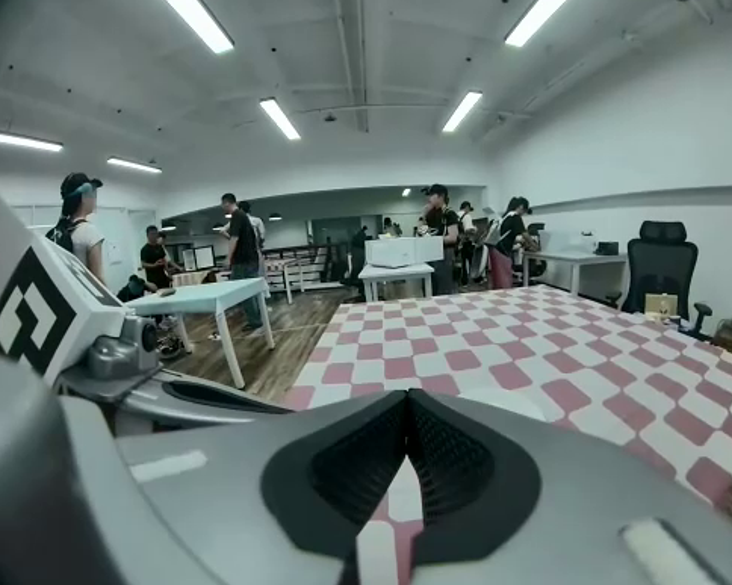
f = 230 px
Between the spot at pixel (342, 209) and the spot at pixel (505, 250), the more distant from the lens is the spot at pixel (342, 209).
The depth of the spot at pixel (623, 275) is 1.56 m.
Measured point to point, the spot at pixel (623, 275) and the spot at pixel (549, 201) are 1.71 m apart.
The distance from the spot at pixel (505, 250) to the spot at pixel (307, 124) is 4.35 m.
Comparing how far the spot at pixel (269, 135) and the spot at pixel (549, 201) are from the camera, the nearer is the spot at pixel (549, 201).
The real-world distance between the spot at pixel (342, 209) and the spot at pixel (586, 147) is approximately 4.64 m.
Between the spot at pixel (586, 147) and the spot at pixel (307, 124), the greater distance from the camera belongs to the spot at pixel (307, 124).
